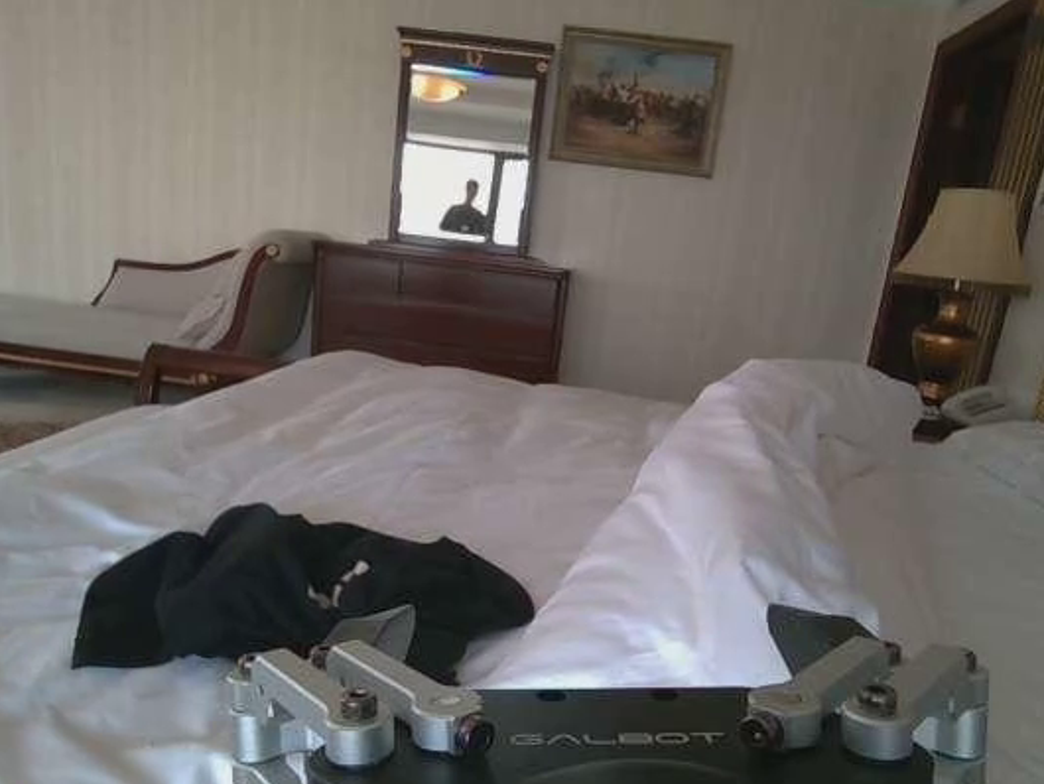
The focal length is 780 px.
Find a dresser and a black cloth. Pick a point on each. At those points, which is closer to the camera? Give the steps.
Dresser: pixel (410, 304), depth ~ 345.3 cm
Black cloth: pixel (268, 580), depth ~ 67.2 cm
Comparison: 67.2 < 345.3
Closer: black cloth
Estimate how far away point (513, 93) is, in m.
3.620
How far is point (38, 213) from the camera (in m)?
3.882
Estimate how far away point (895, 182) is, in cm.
366.9
